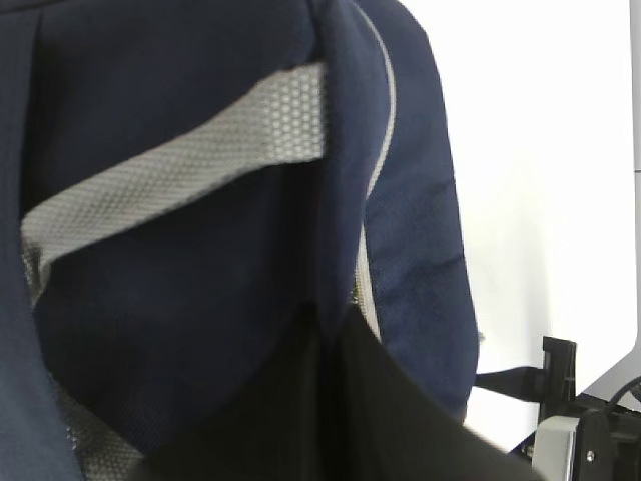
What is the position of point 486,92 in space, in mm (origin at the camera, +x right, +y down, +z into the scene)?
(171, -135, 512)

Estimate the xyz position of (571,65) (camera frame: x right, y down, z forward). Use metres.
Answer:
(0.308, -0.194, 0.611)

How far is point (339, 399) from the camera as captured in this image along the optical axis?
91 millimetres

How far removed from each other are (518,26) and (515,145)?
128 mm

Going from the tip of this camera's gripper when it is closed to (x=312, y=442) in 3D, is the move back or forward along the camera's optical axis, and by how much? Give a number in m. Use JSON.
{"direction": "back", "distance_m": 0.058}

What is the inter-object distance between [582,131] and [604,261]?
18.7 centimetres

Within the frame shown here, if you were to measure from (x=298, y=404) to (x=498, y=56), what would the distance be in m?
0.525

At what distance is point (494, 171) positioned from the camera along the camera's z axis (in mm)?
528

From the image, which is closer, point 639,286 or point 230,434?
point 230,434

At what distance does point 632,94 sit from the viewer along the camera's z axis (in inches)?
28.33

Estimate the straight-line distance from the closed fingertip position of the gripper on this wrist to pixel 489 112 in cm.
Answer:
45.7

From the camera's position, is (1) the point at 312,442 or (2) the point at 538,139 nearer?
(1) the point at 312,442

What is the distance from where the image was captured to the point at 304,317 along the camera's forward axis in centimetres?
10.8

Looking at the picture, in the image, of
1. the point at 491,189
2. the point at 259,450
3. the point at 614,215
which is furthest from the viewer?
the point at 614,215

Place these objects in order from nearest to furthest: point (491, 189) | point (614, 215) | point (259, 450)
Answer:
point (259, 450), point (491, 189), point (614, 215)

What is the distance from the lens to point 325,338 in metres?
0.102

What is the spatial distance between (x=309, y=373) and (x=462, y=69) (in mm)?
465

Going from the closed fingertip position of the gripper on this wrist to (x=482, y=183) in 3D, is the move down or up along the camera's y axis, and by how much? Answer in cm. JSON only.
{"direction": "up", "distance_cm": 7.4}

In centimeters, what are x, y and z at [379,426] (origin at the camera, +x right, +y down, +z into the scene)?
(0.8, 2.8, 6.8)

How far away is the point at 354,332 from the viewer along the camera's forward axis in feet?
0.332

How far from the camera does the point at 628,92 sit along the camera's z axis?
707 mm

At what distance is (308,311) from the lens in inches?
4.42

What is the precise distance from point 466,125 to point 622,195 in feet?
1.193

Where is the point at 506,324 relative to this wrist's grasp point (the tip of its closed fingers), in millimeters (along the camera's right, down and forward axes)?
(207, 81, 436)

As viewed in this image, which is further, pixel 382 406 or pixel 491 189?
pixel 491 189

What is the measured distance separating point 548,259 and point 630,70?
1.074ft

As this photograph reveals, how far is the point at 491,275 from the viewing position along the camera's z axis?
21.09 inches
